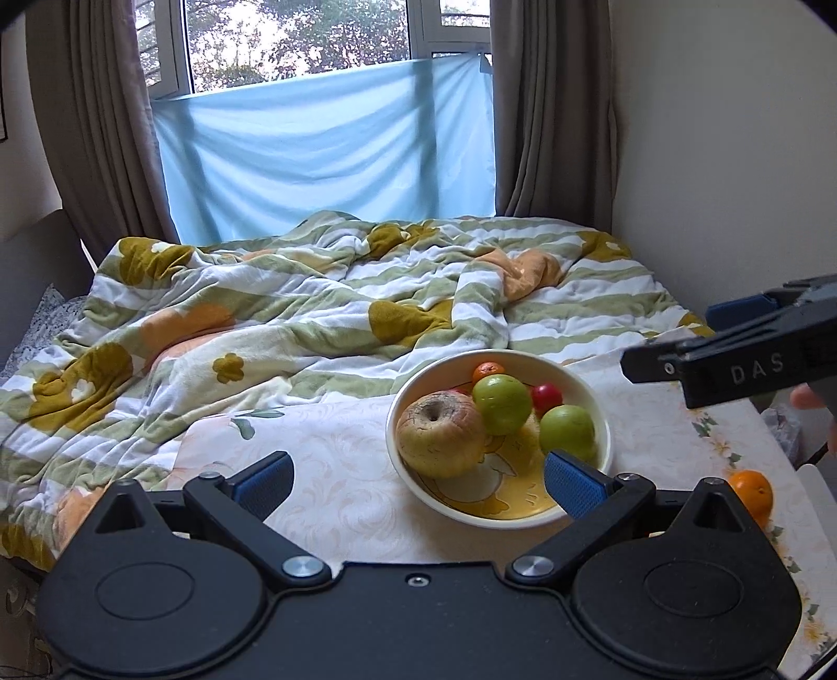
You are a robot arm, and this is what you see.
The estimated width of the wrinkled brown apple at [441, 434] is 6.6 cm.
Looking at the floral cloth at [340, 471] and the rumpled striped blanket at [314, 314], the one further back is the rumpled striped blanket.
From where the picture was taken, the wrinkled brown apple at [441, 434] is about 27.7 cm away.
